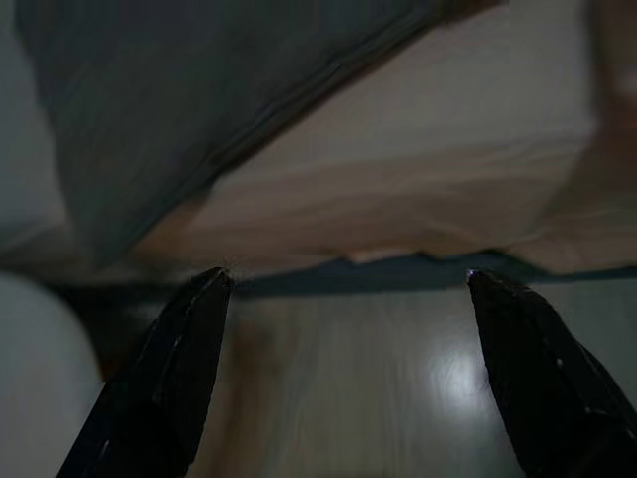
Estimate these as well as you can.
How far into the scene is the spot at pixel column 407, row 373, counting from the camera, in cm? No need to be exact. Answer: 71 cm
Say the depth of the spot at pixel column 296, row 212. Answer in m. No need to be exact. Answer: 0.42 m
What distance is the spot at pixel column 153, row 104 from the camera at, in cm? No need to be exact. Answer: 32 cm
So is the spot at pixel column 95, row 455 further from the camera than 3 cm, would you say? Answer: Yep
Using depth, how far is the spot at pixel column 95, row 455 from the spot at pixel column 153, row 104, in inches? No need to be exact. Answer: 12 in
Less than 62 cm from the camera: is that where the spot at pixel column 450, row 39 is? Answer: Yep
